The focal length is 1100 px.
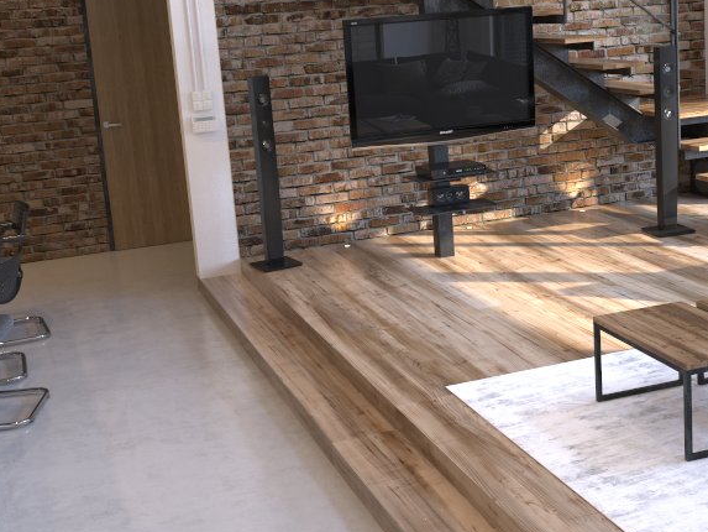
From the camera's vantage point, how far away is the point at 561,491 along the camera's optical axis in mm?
3619

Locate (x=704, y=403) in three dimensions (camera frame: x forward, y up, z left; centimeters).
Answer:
(421, -53, -136)

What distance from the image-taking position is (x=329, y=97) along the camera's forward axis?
7275 millimetres

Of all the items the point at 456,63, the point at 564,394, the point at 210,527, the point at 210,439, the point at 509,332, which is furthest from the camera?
the point at 456,63

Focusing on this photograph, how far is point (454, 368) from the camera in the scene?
4.88 metres

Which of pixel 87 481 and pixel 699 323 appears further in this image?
pixel 87 481

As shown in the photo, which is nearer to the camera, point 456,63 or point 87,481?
point 87,481

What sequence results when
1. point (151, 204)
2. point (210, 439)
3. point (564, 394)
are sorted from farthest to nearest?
point (151, 204)
point (210, 439)
point (564, 394)

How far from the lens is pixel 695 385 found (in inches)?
174

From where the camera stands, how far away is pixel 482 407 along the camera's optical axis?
14.4 ft

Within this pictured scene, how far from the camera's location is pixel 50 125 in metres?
8.47

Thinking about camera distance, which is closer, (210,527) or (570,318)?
(210,527)

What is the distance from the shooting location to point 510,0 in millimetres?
7524

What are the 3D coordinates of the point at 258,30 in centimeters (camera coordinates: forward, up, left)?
(704, 152, 61)

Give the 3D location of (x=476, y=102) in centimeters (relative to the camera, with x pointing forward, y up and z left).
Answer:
(658, 99, -74)

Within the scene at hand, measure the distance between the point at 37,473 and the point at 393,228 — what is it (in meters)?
3.52

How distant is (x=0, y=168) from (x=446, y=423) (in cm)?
533

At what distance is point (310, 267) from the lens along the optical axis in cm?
690

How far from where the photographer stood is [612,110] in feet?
24.3

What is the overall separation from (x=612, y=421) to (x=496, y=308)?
1.64 metres

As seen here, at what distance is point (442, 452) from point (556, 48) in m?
3.89

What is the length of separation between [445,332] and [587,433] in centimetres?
145

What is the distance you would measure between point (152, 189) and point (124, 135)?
1.59 feet
